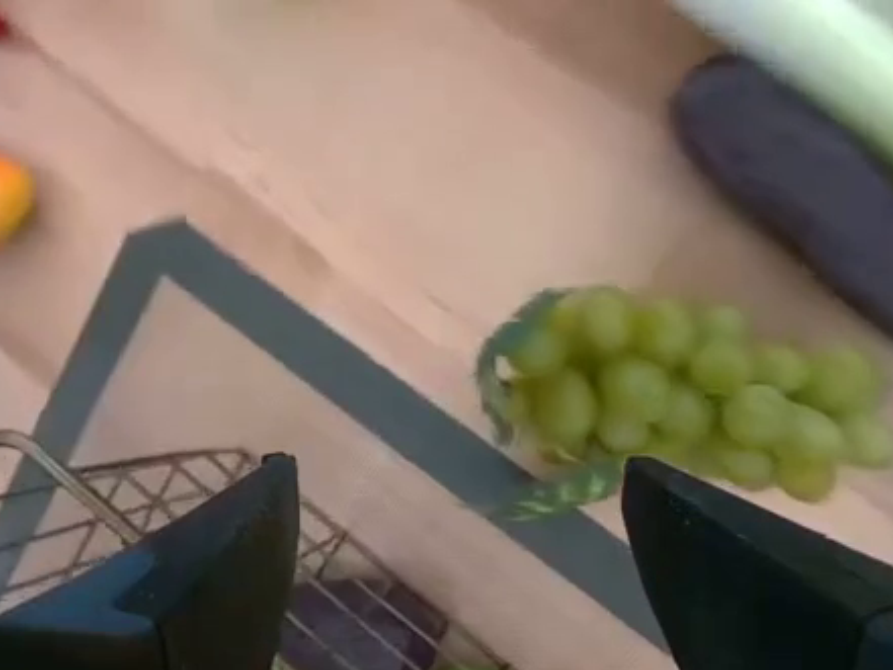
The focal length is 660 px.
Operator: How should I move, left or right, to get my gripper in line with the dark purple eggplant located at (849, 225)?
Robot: Right
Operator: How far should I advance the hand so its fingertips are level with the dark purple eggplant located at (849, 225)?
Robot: 101 millimeters
